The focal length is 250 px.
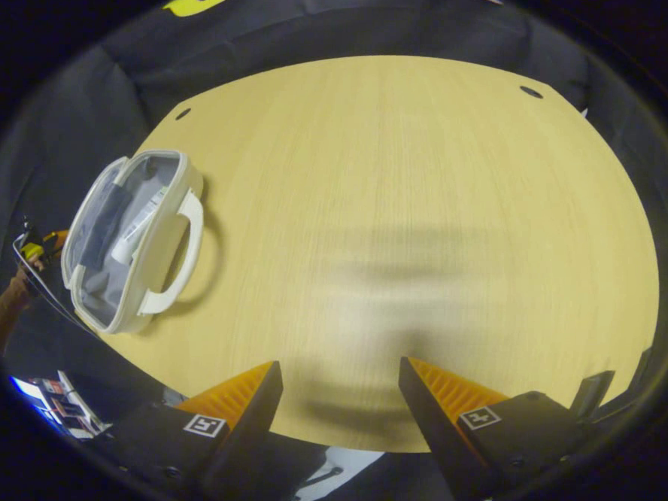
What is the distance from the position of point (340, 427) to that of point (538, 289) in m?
0.233

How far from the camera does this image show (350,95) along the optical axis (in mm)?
301

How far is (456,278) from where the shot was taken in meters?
0.185

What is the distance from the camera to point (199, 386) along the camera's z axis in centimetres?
20.1

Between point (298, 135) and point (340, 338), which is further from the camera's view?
point (298, 135)

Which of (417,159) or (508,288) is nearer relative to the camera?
(508,288)

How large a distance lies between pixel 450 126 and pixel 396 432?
381 millimetres

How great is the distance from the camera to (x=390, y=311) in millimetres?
190

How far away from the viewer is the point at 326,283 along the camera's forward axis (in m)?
0.210

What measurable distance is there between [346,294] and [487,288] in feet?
0.411

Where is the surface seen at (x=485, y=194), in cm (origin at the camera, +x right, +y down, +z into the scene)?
(15.2, -6.6, 20.2)

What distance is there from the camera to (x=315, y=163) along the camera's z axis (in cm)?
26.1

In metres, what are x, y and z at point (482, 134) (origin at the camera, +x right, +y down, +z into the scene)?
(0.183, -0.168, 0.225)

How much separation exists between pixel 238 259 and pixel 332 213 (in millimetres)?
112

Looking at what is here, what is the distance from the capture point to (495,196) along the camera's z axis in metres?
0.198

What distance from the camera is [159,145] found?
1.424 feet
